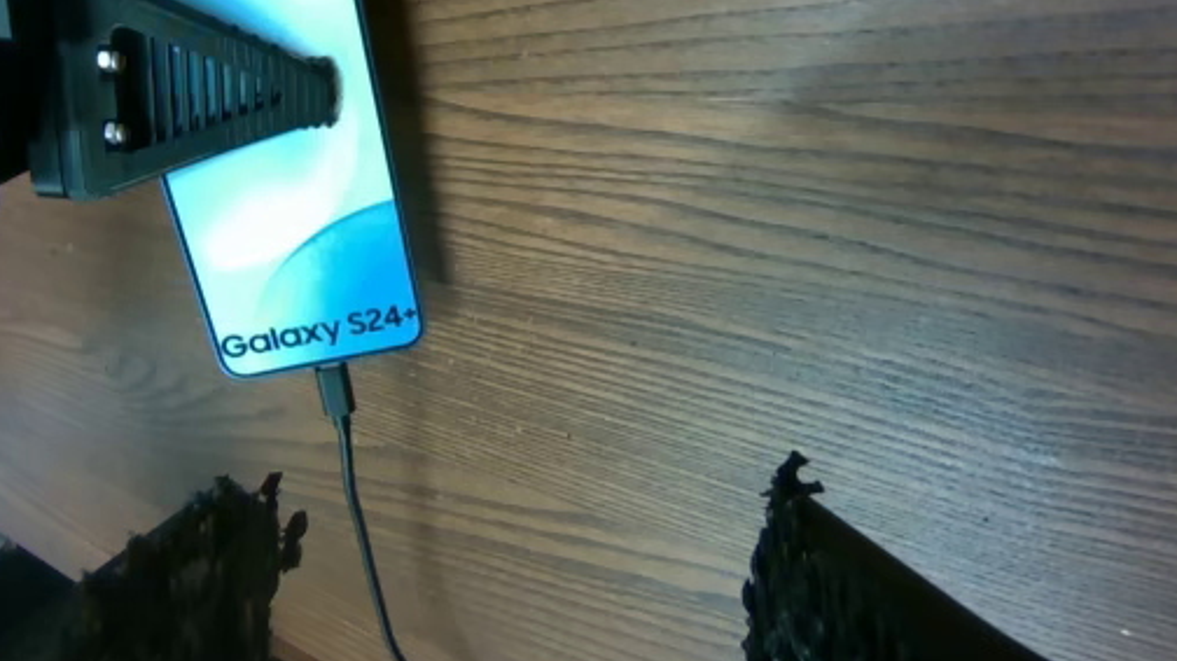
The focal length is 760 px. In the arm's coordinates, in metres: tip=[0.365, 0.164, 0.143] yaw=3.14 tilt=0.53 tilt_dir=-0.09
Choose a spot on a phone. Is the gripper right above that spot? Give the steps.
Phone: at (283, 206)
Going straight down, the gripper lands at: (795, 200)
Error right in the picture ~ -0.153 m
Error up in the picture ~ -0.014 m
Picture right, in the arm's axes = (cos(yaw), sin(yaw)) = (cos(3.14), sin(3.14)) = (-1.000, 0.002)
Picture up, in the arm's axes = (-sin(yaw), cos(yaw)) = (-0.002, -1.000)
Move = error right * picture right + error up * picture up = -0.153 * (-1.000, 0.002) + (-0.014) * (-0.002, -1.000) = (0.153, 0.014) m
Goal = tip + move = (0.365, 0.164) + (0.153, 0.014) = (0.518, 0.178) m
Length of the move = sqrt(0.153**2 + 0.014**2) = 0.154 m
Lined up (within 0.02 m)? 0.154 >= 0.02, so no
